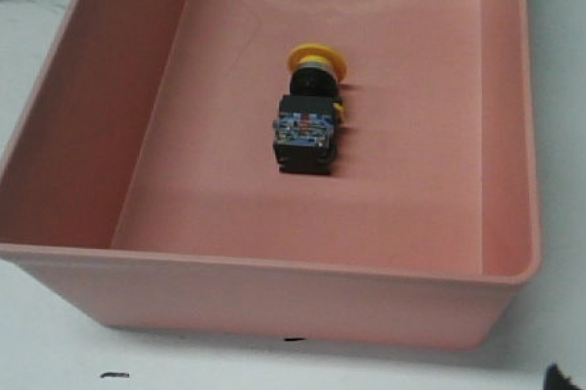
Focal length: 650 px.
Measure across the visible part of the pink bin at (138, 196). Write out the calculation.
Actual span ≈ 23.4 cm
Edge pixels: (5, 154), (533, 154)
Span in pixels = 533 − 5 = 528 px
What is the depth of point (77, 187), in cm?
34.4
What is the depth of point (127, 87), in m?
0.394
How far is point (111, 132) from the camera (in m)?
0.376
